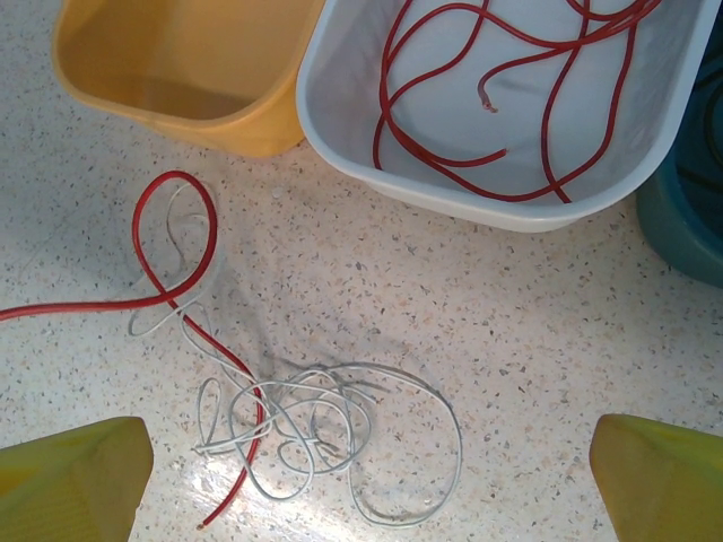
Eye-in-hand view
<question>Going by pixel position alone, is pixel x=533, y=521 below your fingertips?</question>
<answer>yes</answer>
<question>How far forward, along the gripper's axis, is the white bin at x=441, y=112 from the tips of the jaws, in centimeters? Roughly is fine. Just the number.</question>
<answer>20</answer>
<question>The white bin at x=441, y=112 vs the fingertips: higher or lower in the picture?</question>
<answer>higher</answer>
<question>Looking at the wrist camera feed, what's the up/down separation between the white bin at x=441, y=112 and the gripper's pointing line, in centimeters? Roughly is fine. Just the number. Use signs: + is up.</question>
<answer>+4</answer>
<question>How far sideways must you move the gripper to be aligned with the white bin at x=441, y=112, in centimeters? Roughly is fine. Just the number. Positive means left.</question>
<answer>-4</answer>
